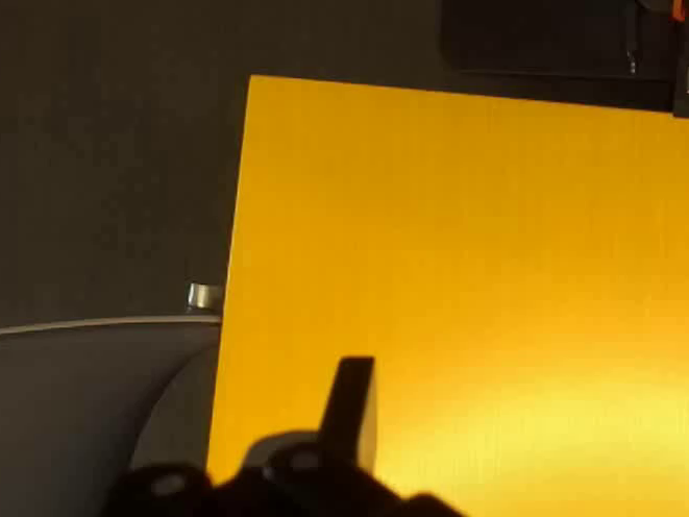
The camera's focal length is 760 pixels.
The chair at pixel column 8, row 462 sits 61 cm from the camera.
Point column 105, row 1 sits 171 cm from the camera.
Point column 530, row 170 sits 55 cm from the camera.
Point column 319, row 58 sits 153 cm from the camera.
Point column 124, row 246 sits 170 cm from the camera.
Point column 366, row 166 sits 60 cm from the camera.
